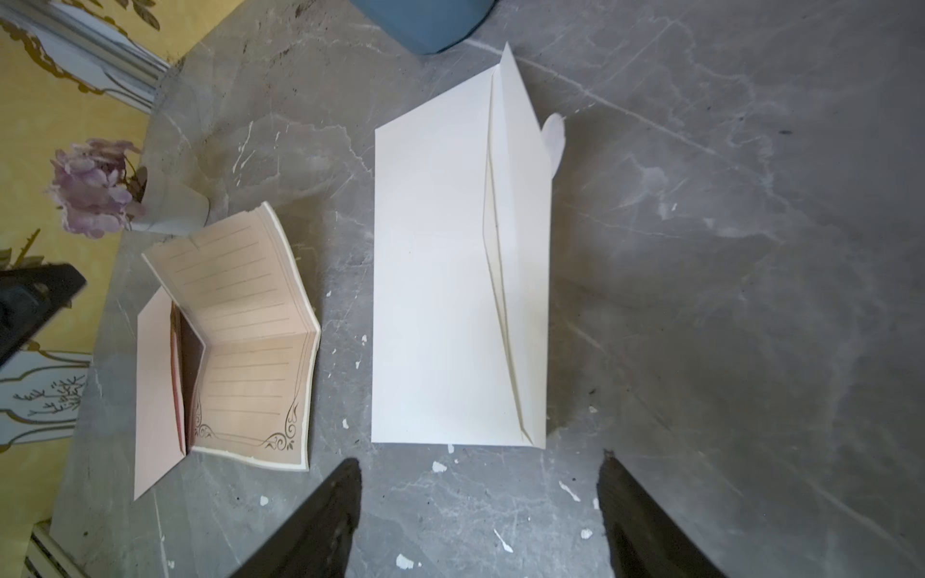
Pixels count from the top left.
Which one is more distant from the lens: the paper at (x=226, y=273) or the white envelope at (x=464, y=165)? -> paper
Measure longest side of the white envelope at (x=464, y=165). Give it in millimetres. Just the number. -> 227
